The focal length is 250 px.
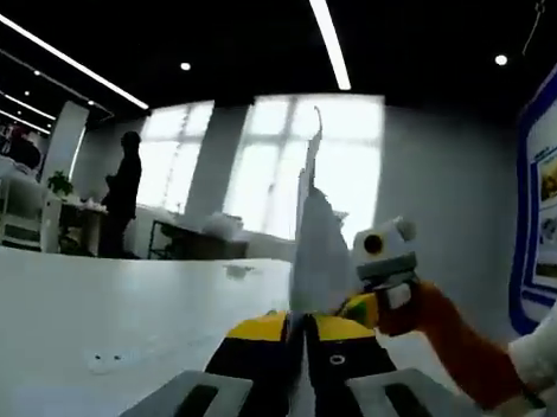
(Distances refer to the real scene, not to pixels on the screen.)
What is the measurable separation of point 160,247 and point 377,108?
10.403 ft

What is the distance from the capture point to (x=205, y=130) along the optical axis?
11.188 ft

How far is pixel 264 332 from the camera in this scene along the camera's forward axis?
8.9cm

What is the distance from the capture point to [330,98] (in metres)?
2.797

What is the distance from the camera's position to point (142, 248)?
3.202 metres

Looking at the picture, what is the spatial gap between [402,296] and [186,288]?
72.9 centimetres

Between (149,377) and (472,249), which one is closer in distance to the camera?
(149,377)

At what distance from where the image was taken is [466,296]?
177.1cm

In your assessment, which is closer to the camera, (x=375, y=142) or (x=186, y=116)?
(x=375, y=142)

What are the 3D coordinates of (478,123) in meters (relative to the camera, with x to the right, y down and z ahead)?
(2.167, -0.909, 1.961)

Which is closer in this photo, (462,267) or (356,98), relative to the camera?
(462,267)

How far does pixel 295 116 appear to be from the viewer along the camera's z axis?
2927mm

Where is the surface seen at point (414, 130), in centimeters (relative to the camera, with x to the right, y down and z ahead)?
(144.1, -82.3, 229.2)

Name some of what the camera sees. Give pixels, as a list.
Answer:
- broad white bench (46, 315)

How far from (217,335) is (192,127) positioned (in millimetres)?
3635

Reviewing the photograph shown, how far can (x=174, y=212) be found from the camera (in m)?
3.281

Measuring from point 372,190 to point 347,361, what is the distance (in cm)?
253.3

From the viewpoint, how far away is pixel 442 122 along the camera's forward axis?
2.158 metres
